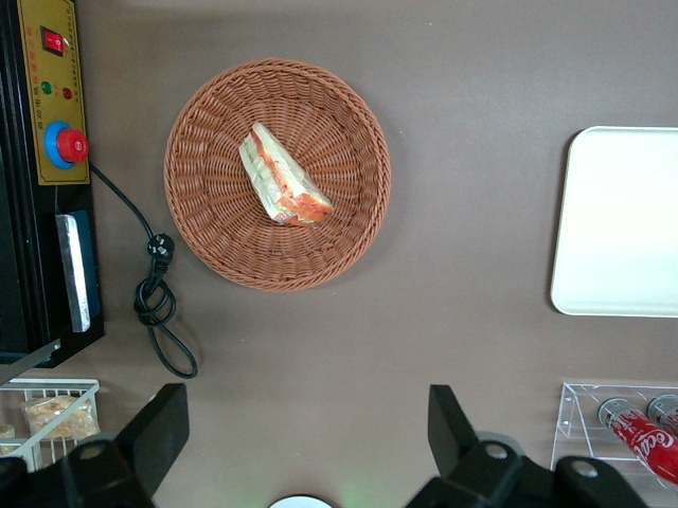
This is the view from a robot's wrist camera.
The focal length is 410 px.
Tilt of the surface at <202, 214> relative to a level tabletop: 55°
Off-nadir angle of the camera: 11°
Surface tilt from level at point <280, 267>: 54°
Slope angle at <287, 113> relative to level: 5°
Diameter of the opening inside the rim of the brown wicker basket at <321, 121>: 27.0 cm
